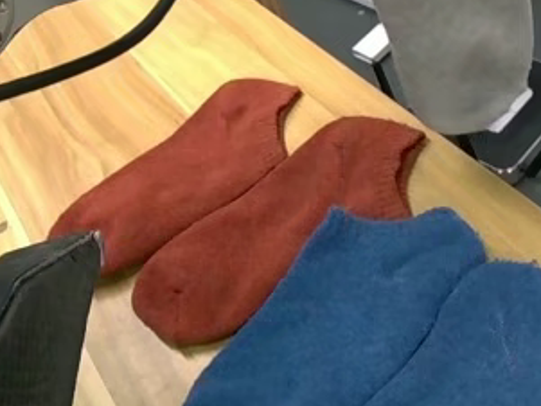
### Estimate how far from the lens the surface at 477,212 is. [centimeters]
37.3

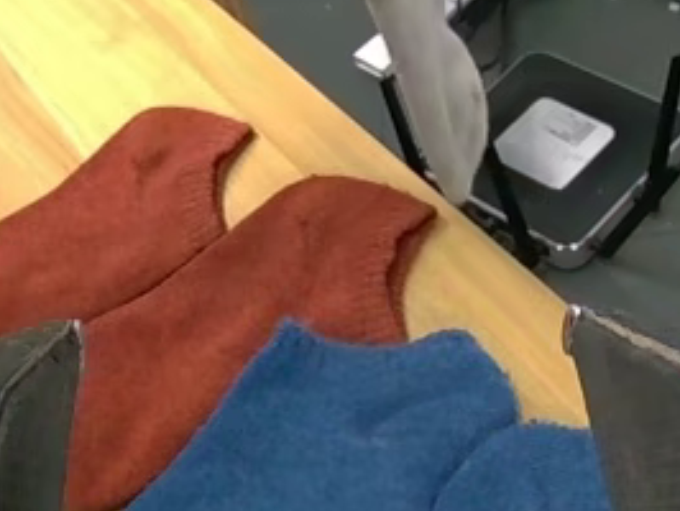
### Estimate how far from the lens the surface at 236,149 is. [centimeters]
43.7

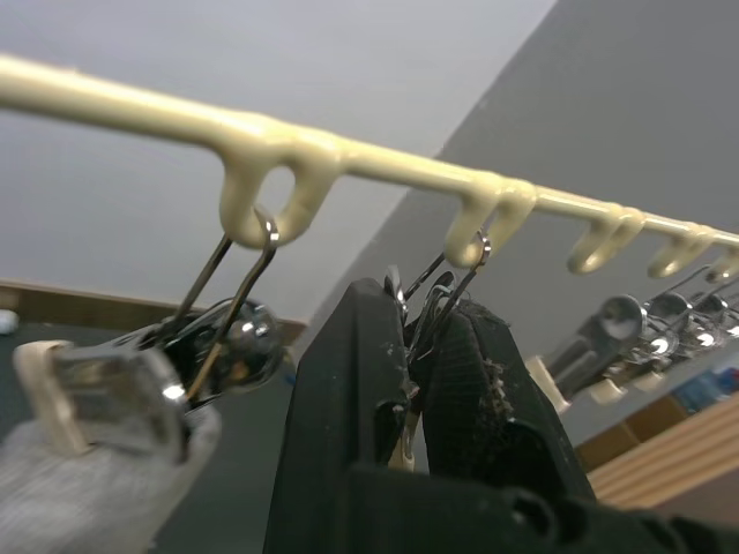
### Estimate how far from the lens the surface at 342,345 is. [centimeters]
7.4

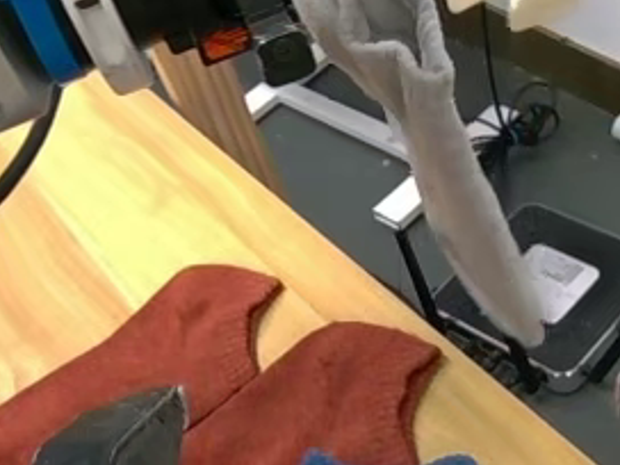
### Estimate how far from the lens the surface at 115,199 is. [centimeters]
55.9

